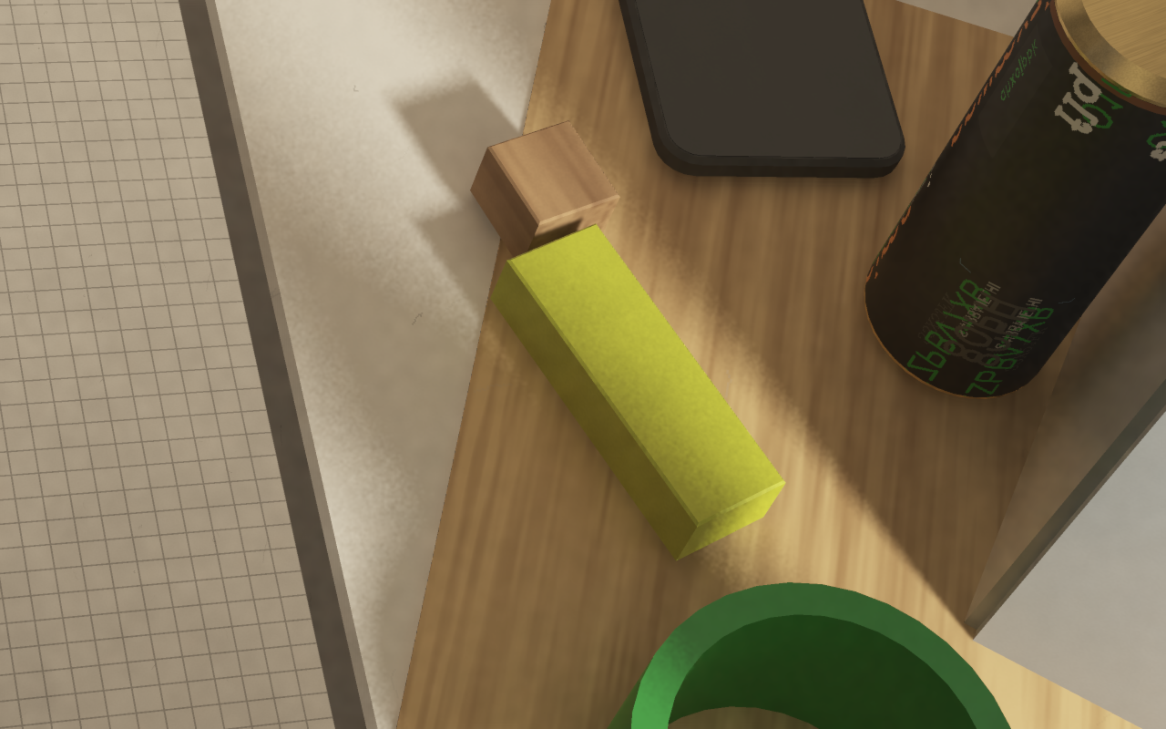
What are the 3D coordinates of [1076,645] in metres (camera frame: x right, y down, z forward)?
(0.121, 0.069, 0.673)

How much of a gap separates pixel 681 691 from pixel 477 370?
0.108 metres

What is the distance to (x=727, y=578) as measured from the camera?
678mm

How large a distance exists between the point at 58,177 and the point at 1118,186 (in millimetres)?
912

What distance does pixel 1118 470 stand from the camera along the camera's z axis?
62.0 cm

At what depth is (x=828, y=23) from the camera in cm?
77.8

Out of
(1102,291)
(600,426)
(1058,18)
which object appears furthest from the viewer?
(1102,291)

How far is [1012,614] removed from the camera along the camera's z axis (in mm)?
674

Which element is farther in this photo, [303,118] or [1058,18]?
[303,118]

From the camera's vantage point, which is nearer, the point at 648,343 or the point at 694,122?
the point at 648,343

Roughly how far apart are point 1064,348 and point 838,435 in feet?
0.255

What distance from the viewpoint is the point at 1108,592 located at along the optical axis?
2.143 ft

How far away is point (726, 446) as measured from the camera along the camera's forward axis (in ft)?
2.219

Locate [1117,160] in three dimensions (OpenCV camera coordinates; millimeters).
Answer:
(124, -47, 640)

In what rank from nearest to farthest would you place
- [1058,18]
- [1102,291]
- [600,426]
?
[1058,18], [600,426], [1102,291]

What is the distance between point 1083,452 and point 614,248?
143 millimetres

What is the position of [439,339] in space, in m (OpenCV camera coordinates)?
(-0.036, -0.006, 0.695)

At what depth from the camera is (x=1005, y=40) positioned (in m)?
0.806

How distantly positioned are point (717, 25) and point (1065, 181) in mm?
149

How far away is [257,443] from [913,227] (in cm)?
75.1

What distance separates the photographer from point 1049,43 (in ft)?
2.079

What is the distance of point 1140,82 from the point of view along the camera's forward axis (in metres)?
0.621
